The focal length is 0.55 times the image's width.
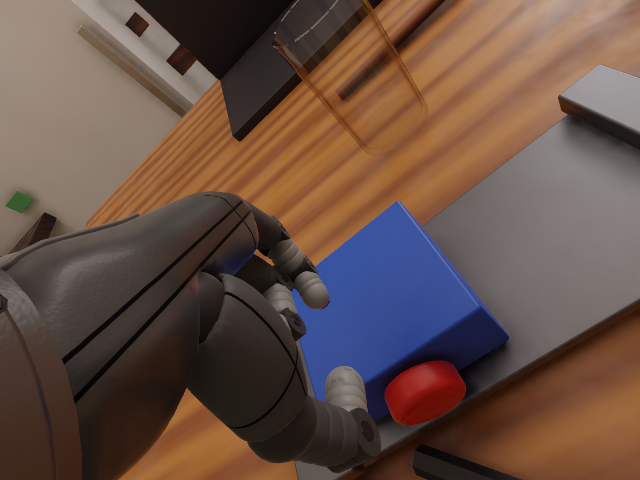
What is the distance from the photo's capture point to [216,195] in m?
0.11

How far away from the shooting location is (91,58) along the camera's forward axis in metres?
1.23

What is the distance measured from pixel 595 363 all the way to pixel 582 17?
10.85 inches

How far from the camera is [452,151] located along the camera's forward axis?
0.31m

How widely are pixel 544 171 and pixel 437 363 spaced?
147 mm

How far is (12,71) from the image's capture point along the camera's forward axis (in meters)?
1.19

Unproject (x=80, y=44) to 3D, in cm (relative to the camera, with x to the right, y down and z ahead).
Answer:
(-79.5, -64.9, 119.8)

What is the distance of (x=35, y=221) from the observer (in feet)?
5.05

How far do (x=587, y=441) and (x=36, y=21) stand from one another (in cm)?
160.0

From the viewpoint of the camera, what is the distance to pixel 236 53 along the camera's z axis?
785 millimetres

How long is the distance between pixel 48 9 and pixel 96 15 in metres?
0.13

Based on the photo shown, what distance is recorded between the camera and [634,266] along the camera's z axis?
0.18 metres

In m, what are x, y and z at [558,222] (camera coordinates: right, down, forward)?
(0.140, -0.010, 0.212)

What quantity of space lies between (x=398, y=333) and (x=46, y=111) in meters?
1.59

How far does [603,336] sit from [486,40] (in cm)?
29.4

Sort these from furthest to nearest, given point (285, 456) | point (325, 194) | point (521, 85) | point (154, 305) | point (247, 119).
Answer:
point (247, 119), point (325, 194), point (521, 85), point (285, 456), point (154, 305)

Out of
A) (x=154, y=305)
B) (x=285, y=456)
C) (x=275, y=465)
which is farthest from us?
(x=275, y=465)

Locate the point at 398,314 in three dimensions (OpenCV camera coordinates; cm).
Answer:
(4.1, 3.9, 18.9)

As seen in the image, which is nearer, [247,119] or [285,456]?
[285,456]

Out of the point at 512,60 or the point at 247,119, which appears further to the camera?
the point at 247,119

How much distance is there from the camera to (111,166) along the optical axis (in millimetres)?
1479

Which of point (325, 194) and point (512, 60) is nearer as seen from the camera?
point (512, 60)

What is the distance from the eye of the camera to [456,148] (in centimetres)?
30.8
